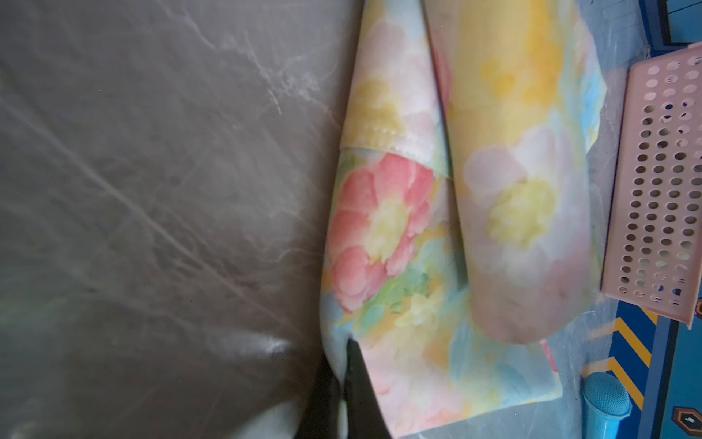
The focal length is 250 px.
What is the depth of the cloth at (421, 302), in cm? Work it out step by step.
Real size ~ 14.6 cm
Opposite edges: (351, 88), (460, 419)
Size in pixels = sqrt((460 - 351)**2 + (419 - 88)**2) = 348 px
Distance from the camera = focal length * real size / size in pixels = 250 * 14.6 / 348 = 10.5 cm
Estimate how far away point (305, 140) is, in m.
0.08
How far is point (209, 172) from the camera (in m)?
0.07
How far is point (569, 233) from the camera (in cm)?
8.9
